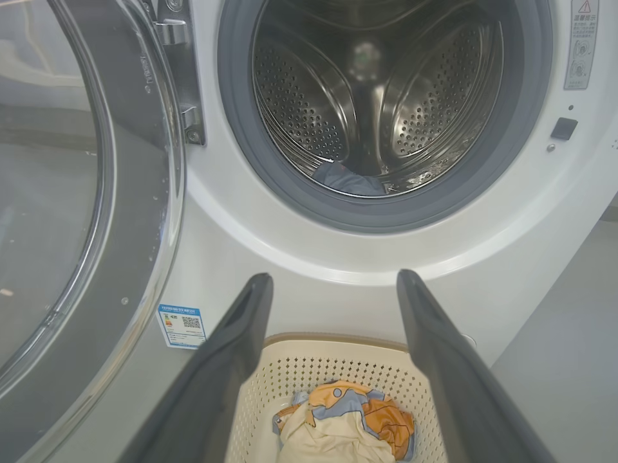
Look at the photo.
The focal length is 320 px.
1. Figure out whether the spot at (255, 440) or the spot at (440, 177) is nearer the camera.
spot at (440, 177)
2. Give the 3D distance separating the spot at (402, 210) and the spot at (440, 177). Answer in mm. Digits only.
62
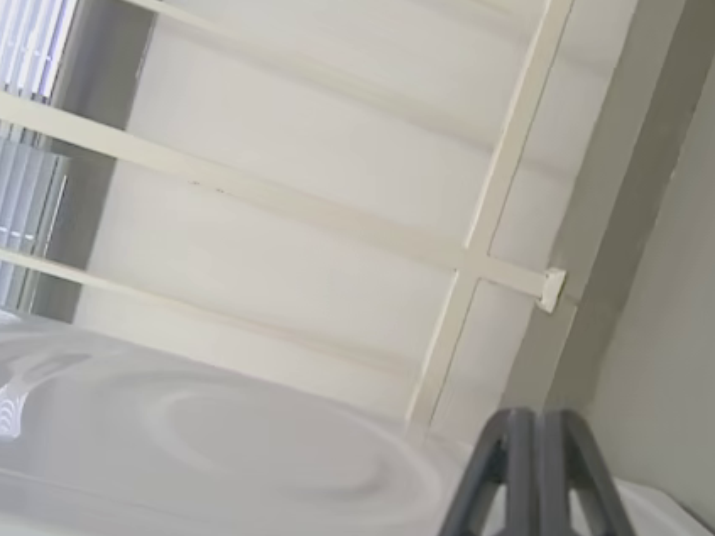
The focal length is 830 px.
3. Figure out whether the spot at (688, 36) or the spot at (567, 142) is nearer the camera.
spot at (688, 36)
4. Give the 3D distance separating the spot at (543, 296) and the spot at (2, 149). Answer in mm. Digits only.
805
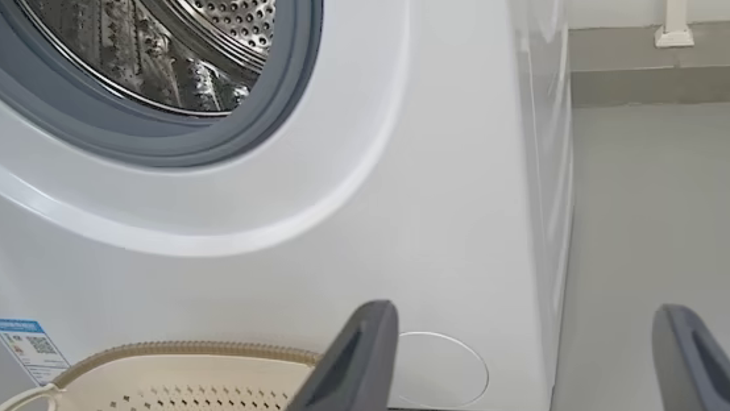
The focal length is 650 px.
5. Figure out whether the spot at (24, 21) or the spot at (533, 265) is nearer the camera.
spot at (533, 265)
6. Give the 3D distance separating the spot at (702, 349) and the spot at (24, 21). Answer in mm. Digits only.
618
